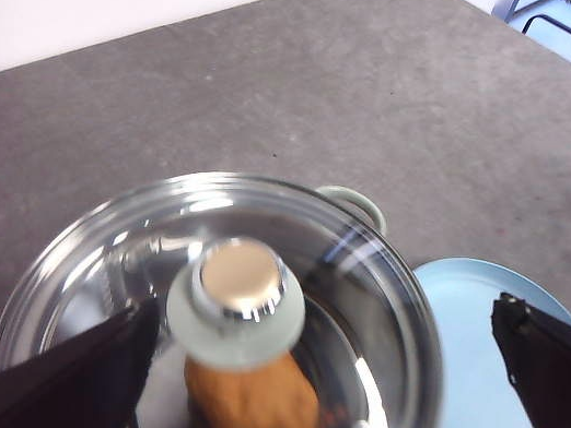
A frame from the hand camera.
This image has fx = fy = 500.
A caption banner slides in from one edge of the photo. From which edge, top or bottom, must it come to cover the orange-brown potato @ x=260, y=401 before the knob @ x=235, y=298?
bottom

A curtain is raised over the photo from its bottom edge. Which of the orange-brown potato @ x=260, y=401 or the knob @ x=235, y=298 gets covered first?
the orange-brown potato

